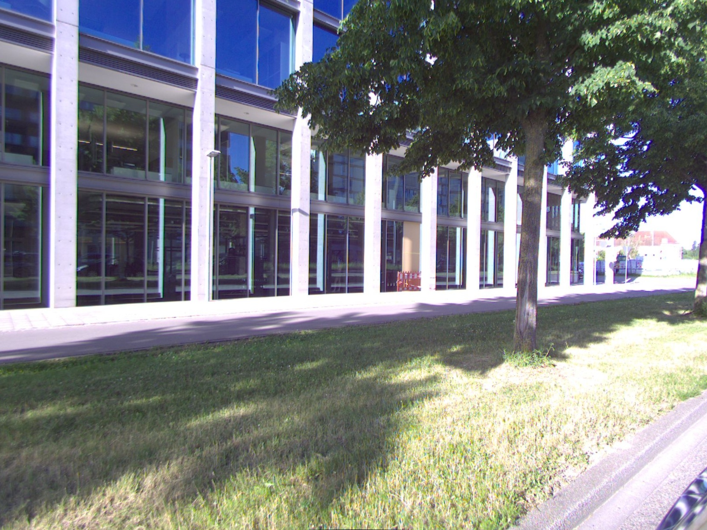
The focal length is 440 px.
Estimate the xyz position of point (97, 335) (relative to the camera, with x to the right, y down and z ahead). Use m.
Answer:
(-4.76, 1.26, 8.23)

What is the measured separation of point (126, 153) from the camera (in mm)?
23765

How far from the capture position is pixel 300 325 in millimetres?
9839

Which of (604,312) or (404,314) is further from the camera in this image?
(604,312)

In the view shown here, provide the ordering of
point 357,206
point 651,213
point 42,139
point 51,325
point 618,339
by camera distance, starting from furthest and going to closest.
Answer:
1. point 357,206
2. point 651,213
3. point 42,139
4. point 51,325
5. point 618,339

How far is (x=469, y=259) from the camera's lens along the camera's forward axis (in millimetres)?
23803

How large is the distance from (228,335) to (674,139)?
11955mm

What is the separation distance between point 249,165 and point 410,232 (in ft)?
29.1

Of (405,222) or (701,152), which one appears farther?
(405,222)

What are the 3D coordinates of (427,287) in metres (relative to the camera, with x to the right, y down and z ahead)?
(3.59, 1.07, 21.28)

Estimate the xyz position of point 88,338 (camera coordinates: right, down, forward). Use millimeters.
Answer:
(-4693, 1264, 7847)

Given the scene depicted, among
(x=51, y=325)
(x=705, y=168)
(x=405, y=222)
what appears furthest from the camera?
(x=405, y=222)

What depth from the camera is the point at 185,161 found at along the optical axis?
51.2 feet

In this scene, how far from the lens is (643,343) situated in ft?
25.5

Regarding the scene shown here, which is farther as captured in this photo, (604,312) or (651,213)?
(651,213)

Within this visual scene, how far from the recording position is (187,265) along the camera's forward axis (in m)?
15.8

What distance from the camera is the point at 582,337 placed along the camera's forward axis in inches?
331

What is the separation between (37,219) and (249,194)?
6.75m

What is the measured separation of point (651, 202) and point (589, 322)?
24.1 ft

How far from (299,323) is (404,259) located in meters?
13.6

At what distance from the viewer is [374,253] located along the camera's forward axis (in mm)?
18780

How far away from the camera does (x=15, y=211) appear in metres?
12.6

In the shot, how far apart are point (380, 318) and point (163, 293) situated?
9.62 meters
